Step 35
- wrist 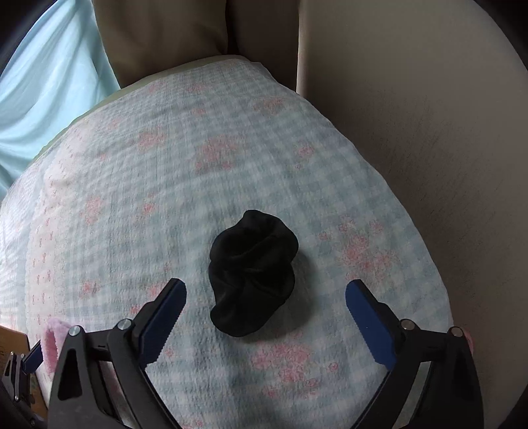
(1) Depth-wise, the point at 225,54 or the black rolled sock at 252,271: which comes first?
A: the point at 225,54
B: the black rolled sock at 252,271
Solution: B: the black rolled sock at 252,271
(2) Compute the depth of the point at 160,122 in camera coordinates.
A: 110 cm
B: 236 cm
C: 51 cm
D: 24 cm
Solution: D: 24 cm
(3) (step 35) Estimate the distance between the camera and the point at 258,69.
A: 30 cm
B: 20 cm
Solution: A: 30 cm
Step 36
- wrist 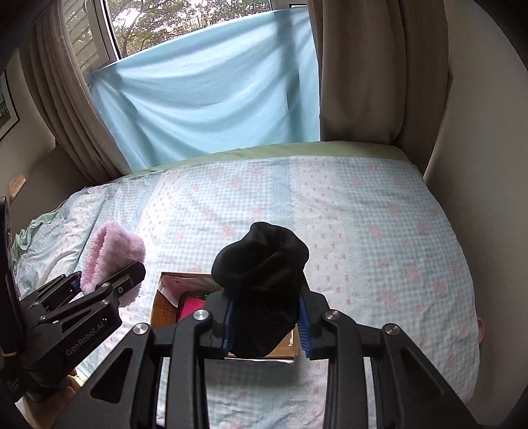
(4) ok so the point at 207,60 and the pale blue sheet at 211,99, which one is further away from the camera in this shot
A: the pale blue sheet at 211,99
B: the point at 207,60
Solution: A: the pale blue sheet at 211,99
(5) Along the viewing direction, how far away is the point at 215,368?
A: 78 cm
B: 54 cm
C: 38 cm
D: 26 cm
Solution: C: 38 cm
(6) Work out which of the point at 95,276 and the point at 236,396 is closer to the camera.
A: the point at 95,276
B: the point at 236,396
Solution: A: the point at 95,276
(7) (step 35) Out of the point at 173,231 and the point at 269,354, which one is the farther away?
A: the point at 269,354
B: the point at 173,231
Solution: B: the point at 173,231
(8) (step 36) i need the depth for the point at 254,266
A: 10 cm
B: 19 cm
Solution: A: 10 cm
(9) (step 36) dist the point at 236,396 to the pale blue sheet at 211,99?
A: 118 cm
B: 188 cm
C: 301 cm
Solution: A: 118 cm
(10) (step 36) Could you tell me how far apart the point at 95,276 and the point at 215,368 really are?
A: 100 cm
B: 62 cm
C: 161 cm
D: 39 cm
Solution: D: 39 cm
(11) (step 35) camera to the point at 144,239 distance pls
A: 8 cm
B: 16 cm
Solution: B: 16 cm
